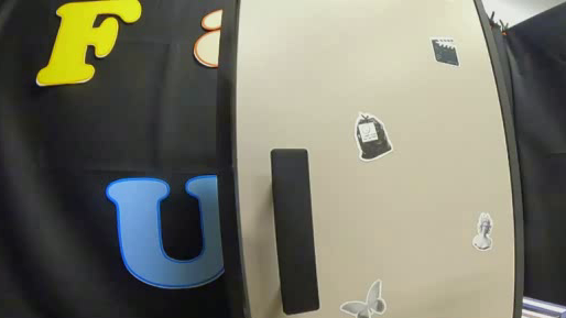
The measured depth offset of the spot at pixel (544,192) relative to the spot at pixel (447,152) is 68.9 cm.
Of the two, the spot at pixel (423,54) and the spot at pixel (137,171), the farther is the spot at pixel (137,171).
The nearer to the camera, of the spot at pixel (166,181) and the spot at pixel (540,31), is the spot at pixel (166,181).
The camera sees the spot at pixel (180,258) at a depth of 77.1 cm.
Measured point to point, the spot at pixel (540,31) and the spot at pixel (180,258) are 158.0 cm apart.
